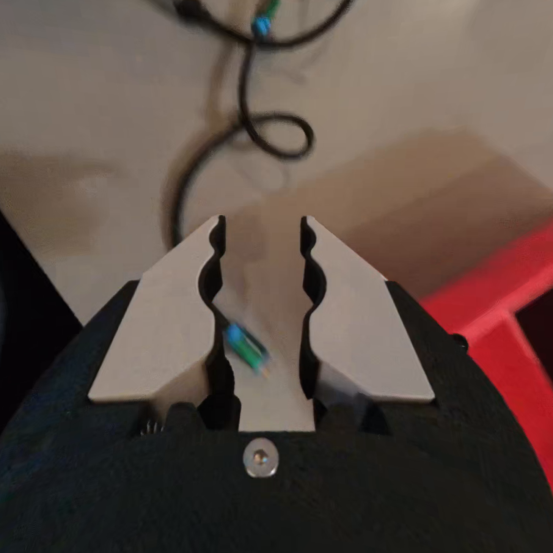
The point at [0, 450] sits 5.6 centimetres from the camera.
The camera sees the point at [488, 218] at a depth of 28.5 centimetres.
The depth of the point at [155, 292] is 8.9 centimetres.
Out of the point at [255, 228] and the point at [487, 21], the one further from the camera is the point at [487, 21].
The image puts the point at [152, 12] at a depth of 23.1 centimetres.
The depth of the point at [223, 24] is 24.3 centimetres.
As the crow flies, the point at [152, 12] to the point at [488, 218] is 34.7 centimetres.
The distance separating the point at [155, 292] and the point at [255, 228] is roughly 16.0 centimetres.
